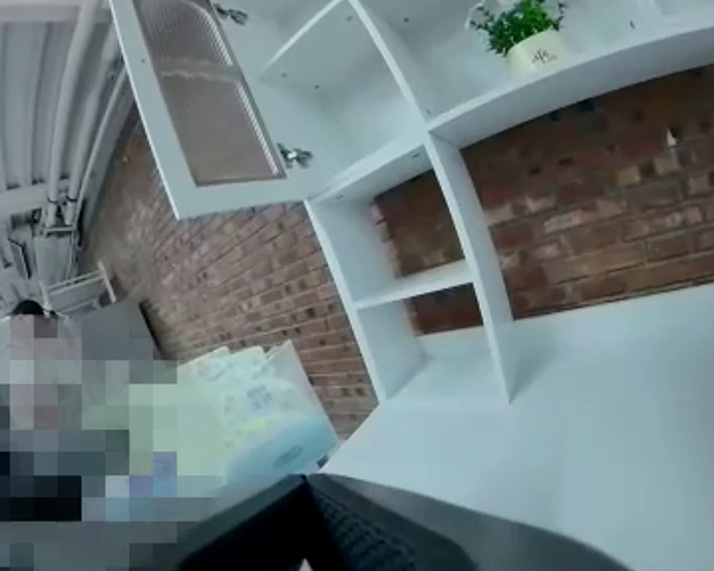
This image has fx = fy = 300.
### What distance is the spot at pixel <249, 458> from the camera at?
Somewhere near 5.0 inches.

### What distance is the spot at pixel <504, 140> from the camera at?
Somewhere near 27.4 inches.

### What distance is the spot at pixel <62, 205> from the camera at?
Somewhere near 73.5 inches.

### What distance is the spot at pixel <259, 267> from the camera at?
Somewhere near 49.0 inches.

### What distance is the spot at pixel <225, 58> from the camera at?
Somewhere near 22.3 inches.

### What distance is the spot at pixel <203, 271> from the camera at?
Somewhere near 58.1 inches.

